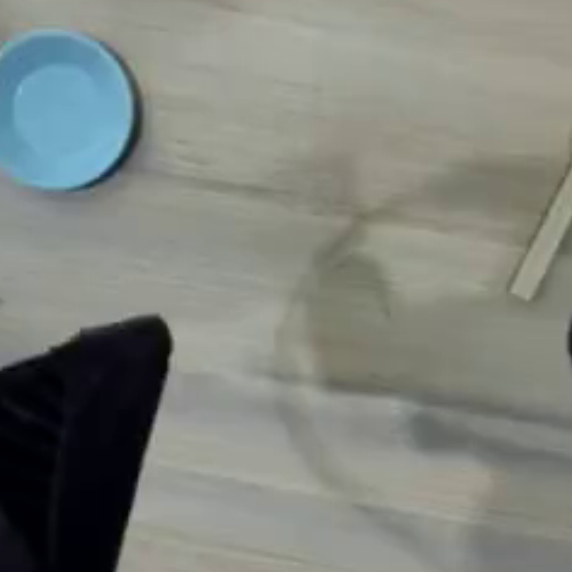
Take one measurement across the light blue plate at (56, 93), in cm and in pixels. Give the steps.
True span: about 7.6 cm
Edges: (56, 32), (56, 187)
Span in pixels = 187 - 32 = 155 px
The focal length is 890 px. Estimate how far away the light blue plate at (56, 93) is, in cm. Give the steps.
Depth = focal length * true span / span in pixels = 890 * 7.6 / 155 = 43.6 cm
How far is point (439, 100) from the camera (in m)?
0.443
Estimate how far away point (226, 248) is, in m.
0.451
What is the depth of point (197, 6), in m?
0.443
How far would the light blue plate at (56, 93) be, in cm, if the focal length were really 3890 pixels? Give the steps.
Depth = focal length * true span / span in pixels = 3890 * 7.6 / 155 = 190.7 cm
